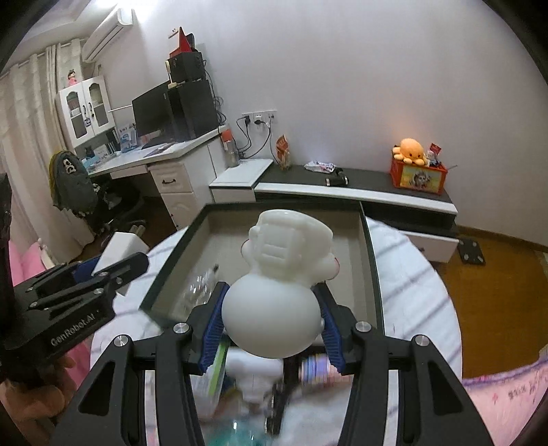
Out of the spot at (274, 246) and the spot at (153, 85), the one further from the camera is the spot at (153, 85).
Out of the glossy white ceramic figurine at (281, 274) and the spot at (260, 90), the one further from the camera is the spot at (260, 90).
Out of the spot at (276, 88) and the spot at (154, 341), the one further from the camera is the spot at (276, 88).
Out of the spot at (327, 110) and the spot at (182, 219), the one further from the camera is the spot at (182, 219).
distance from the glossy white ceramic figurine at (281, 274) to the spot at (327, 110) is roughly 129.9 centimeters
